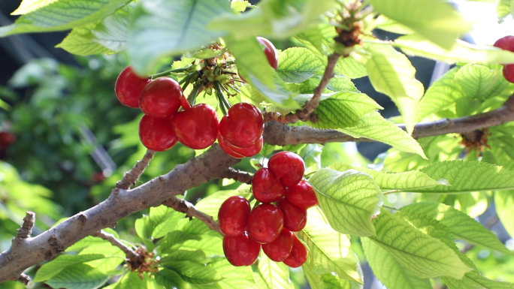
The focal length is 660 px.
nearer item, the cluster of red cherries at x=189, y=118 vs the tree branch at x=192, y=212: The cluster of red cherries.
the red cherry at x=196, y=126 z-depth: 12.3 inches.
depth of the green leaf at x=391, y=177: 12.7 inches.
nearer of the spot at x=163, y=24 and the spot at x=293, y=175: The spot at x=163, y=24.
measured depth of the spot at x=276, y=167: 13.5 inches.
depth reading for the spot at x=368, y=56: 10.5 inches.
